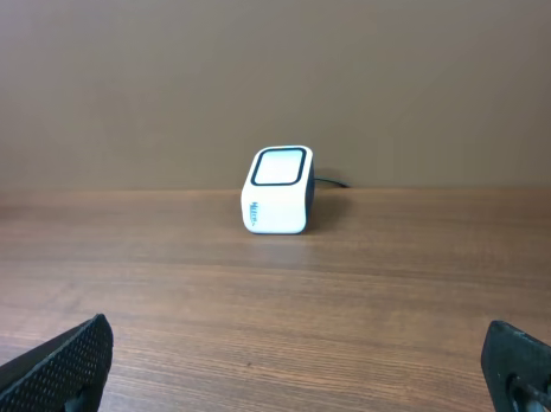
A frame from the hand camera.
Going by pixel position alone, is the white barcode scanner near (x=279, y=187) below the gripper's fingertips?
no
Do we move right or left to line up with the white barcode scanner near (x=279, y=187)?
left
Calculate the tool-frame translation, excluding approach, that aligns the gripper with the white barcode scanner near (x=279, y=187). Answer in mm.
left 27 mm; down 131 mm
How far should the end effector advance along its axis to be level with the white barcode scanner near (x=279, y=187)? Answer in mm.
403 mm
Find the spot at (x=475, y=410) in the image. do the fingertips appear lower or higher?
higher
